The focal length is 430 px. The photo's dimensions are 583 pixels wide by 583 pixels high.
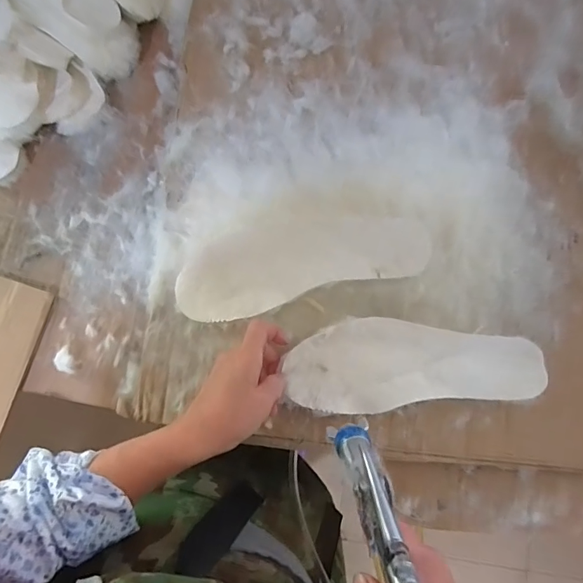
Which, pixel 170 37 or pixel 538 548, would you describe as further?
pixel 538 548

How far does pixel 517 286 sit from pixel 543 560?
3.459 ft

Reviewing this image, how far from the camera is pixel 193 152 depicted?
0.457 meters

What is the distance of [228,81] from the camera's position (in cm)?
45.4

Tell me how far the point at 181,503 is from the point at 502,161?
473mm

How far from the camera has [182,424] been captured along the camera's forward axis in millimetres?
341

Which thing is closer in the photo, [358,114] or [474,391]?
[474,391]

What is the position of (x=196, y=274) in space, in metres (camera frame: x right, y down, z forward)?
(-0.095, -0.017, 0.432)

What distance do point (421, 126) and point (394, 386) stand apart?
0.899 feet

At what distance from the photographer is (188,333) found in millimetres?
448

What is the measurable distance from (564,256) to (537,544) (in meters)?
1.019

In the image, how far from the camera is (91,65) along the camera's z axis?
49.4cm

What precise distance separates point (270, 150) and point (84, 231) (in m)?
0.230

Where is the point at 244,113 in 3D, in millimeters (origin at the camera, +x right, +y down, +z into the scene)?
(-49, -187, 453)

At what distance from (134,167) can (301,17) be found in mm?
245

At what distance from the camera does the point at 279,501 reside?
0.513 metres

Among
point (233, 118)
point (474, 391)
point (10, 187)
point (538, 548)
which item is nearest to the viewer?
point (474, 391)

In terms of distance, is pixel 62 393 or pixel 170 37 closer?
pixel 62 393

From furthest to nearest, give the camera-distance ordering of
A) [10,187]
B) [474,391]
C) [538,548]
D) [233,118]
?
[538,548] > [10,187] > [233,118] > [474,391]

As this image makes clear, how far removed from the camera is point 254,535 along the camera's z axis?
0.393 m

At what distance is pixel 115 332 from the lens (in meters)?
0.473

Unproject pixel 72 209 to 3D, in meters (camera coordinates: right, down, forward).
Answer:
(-0.251, -0.093, 0.493)

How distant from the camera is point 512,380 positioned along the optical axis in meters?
0.408
